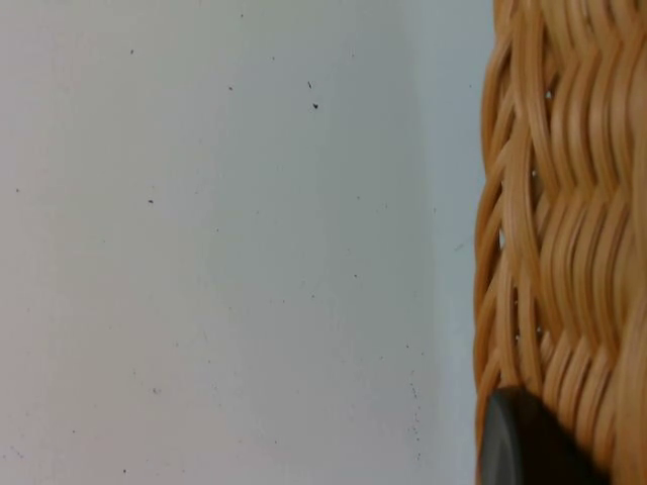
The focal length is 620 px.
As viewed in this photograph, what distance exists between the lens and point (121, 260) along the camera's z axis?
270mm

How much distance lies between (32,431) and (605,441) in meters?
0.232

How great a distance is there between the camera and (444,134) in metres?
0.353

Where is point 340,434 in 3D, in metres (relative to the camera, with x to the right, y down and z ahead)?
(0.006, 0.091, 0.310)

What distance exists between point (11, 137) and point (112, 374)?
0.346 ft

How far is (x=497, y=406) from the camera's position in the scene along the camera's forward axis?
0.108 metres

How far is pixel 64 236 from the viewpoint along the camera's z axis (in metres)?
0.260

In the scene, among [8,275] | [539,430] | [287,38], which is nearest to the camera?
[539,430]

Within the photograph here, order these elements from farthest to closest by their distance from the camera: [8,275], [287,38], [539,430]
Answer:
[287,38]
[8,275]
[539,430]

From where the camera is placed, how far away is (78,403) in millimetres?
259

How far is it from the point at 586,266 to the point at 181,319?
0.720 ft

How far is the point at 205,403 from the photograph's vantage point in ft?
0.928

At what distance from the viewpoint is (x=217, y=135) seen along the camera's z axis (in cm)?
29.2

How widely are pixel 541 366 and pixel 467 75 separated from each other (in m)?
0.293

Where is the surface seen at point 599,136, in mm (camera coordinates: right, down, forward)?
(38, -16, 87)

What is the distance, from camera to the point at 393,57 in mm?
340

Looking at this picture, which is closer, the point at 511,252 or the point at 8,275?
the point at 511,252

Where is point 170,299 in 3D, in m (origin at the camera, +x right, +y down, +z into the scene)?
(-0.070, 0.021, 0.278)

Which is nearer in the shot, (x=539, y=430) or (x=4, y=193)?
(x=539, y=430)

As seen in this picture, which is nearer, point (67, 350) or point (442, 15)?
point (67, 350)

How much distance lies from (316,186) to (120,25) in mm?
114

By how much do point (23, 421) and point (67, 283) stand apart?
0.188 feet

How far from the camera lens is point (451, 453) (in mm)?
341
